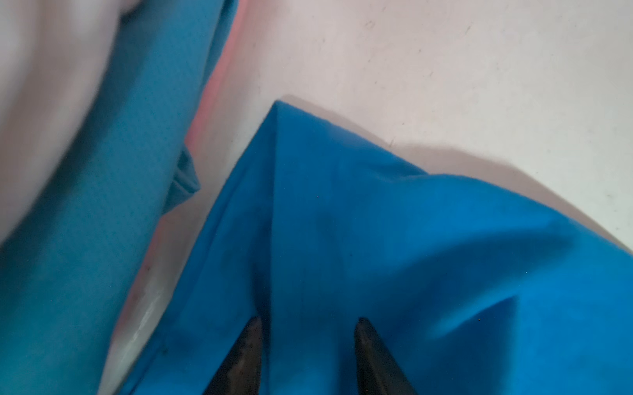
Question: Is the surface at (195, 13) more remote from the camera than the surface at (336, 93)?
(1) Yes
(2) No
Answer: 2

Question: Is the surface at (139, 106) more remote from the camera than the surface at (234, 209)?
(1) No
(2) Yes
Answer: 1

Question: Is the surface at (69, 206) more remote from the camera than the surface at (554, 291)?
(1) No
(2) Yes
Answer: 1

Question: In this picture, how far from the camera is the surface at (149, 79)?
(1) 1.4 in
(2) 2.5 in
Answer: 2

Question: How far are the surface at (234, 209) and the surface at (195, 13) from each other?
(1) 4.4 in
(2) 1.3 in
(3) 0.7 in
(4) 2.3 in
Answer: 4

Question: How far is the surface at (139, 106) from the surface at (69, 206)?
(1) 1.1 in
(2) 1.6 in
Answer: 1

